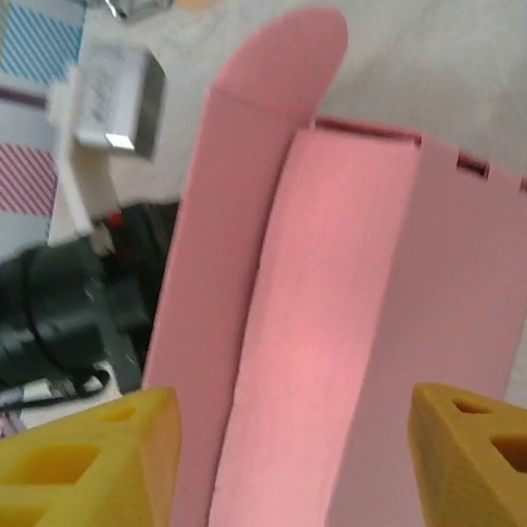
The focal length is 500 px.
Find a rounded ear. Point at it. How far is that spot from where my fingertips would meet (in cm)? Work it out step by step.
Where the fingertips would meet: pixel (292, 413), depth ≈ 9.3 cm
Rounded ear: pixel (283, 68), depth ≈ 13.4 cm
Forward = object depth - fingertip depth = 13.4 - 9.3 = 4.1 cm
Right of the fingertips ≈ -0.2 cm
Down from the fingertips ≈ -7.8 cm
Total distance = √(forward² + right² + down²) = √(4.1² + (-0.2)² + (-7.8)²) = 8.8 cm
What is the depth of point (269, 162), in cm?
14.1
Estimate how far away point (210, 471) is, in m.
0.151
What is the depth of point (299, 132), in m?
0.143
